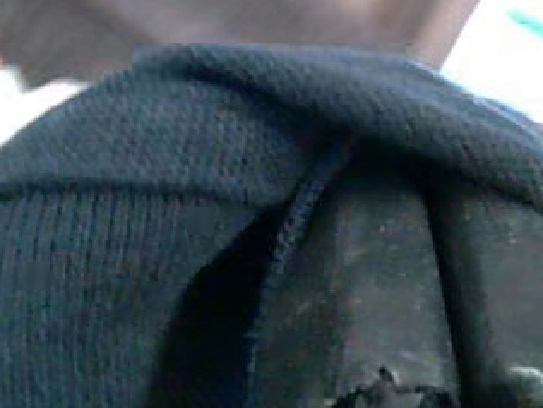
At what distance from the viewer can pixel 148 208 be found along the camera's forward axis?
0.072m

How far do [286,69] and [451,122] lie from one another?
1.9 centimetres

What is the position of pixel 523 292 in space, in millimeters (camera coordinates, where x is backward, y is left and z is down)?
(-61, -22, 8)

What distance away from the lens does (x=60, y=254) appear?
0.230 feet

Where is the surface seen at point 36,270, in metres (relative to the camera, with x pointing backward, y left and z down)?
(-0.070, 0.023, 0.007)

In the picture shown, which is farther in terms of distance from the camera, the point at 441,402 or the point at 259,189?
the point at 259,189

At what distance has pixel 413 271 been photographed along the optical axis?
0.211 feet

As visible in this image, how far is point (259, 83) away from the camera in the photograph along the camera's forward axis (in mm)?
78

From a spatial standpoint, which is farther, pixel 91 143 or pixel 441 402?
pixel 91 143

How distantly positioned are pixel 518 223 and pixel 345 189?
0.019m

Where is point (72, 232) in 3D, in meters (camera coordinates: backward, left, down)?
(-0.071, 0.020, 0.003)

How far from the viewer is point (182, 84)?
0.081 meters

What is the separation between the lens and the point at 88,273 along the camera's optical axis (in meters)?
0.071

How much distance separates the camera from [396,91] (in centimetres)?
7.5

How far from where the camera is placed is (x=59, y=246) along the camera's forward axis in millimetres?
70

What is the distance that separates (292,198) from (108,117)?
0.074 feet

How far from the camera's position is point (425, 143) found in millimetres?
73

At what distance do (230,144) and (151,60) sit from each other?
0.015 m

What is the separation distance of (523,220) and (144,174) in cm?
3.9

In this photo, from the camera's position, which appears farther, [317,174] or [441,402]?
[317,174]

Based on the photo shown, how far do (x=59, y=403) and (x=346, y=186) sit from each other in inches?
1.45
